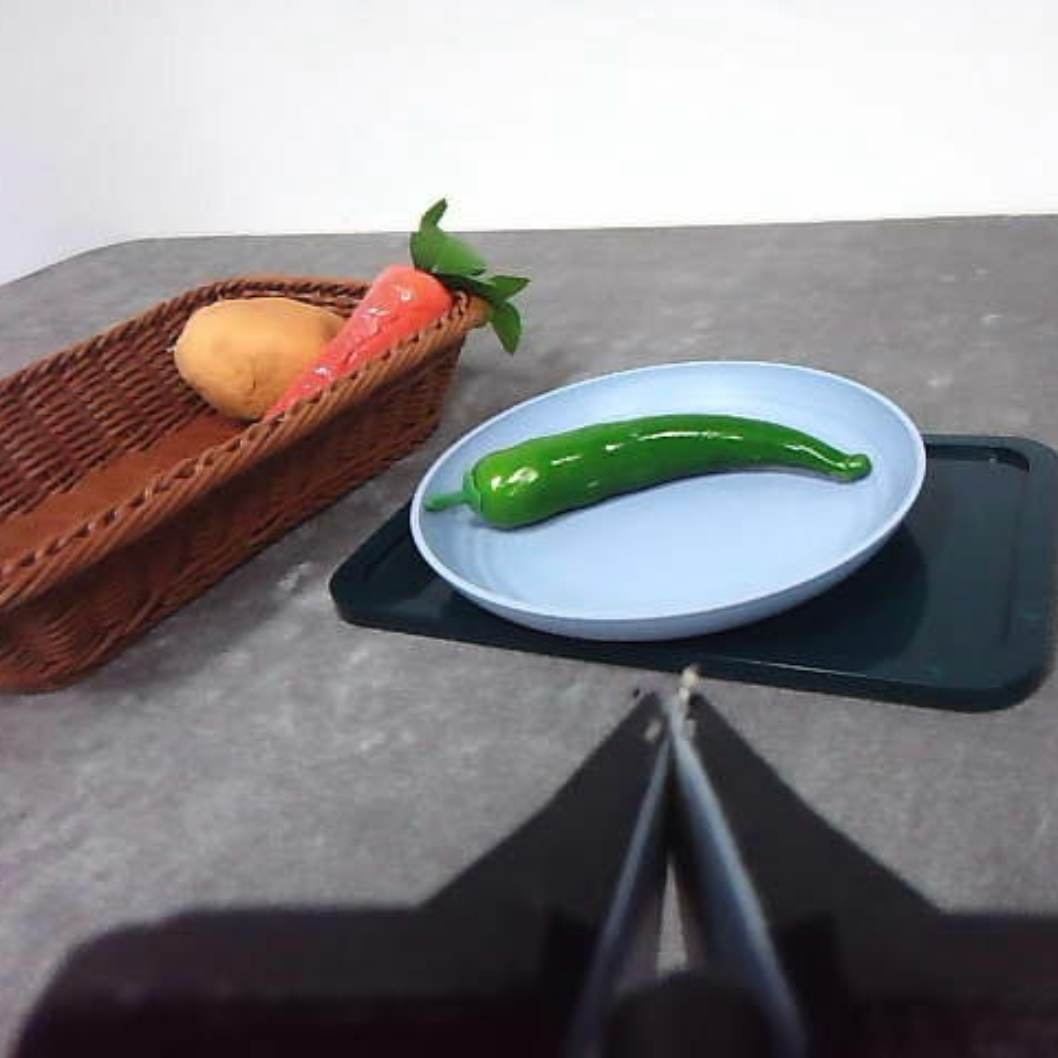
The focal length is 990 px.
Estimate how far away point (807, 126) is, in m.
0.710
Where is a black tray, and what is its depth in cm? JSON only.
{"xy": [946, 622], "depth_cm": 33.1}
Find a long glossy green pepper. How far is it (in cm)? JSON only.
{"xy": [549, 474], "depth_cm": 39.5}
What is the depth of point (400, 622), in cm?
36.9
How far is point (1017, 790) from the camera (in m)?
0.273
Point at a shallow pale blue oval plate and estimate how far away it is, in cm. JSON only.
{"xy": [710, 552], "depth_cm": 37.7}
